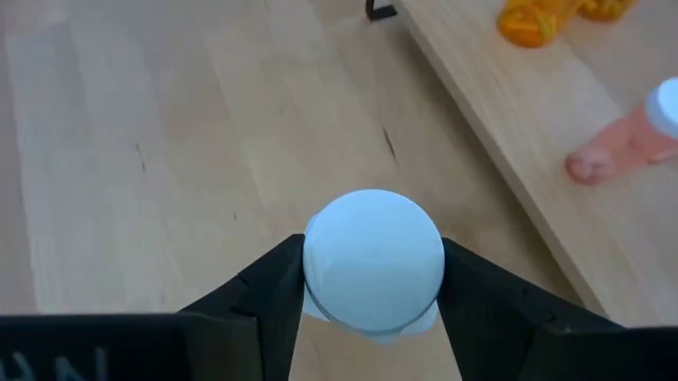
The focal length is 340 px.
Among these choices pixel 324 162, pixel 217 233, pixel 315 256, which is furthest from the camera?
pixel 324 162

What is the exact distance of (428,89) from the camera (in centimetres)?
27.0

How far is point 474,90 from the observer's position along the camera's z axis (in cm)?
21.6

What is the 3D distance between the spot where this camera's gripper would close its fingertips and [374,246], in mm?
15

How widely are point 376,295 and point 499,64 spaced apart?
7.81 inches

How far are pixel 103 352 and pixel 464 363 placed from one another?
2.96 inches

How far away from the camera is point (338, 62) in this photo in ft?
0.90

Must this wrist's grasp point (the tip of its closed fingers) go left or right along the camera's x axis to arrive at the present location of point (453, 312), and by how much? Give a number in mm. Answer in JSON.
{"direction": "right", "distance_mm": 18}

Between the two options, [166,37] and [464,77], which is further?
[166,37]

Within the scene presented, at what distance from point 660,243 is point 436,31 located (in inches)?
7.15

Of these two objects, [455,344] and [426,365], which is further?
[426,365]

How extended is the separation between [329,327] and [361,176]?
0.333 feet

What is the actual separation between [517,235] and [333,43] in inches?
8.03

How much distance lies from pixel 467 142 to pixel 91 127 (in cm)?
27.4

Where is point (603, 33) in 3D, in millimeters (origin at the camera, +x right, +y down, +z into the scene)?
(182, -112, 237)

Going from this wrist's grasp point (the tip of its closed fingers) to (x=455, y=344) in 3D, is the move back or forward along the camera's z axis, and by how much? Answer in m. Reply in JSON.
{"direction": "back", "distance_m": 0.023}

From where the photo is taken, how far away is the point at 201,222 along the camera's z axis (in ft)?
0.73

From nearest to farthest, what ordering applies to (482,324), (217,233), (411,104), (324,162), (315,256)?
(482,324), (315,256), (217,233), (324,162), (411,104)

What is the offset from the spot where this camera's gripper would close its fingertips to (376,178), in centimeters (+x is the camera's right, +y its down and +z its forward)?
(1.4, -3.0, 13.1)

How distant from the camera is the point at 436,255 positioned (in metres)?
0.09

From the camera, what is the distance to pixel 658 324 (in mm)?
169

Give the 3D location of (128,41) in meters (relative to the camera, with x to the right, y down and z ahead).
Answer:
(-0.171, -0.122, 0.273)

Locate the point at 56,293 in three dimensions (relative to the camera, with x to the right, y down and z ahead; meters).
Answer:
(-0.171, 0.060, 0.204)

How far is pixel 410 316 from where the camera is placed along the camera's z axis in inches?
3.56

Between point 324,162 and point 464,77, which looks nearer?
point 464,77

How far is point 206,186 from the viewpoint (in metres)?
0.23

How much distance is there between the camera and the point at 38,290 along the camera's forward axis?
204 mm
